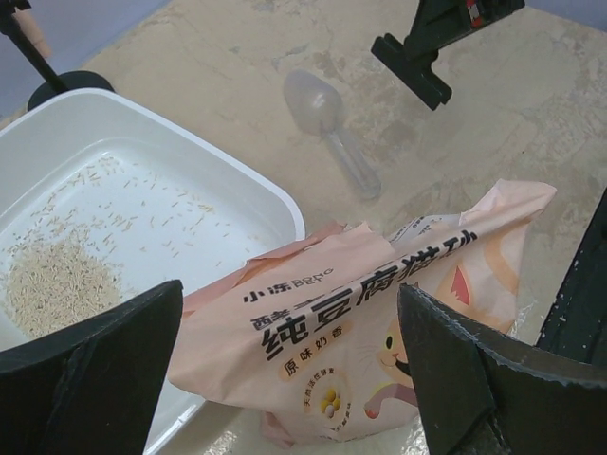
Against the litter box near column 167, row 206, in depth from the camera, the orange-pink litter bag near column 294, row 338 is closer.
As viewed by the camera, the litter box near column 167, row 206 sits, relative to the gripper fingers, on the left.
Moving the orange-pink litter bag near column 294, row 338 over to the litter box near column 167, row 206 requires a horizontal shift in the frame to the left.
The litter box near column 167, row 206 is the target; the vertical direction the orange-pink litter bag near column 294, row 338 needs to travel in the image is up.
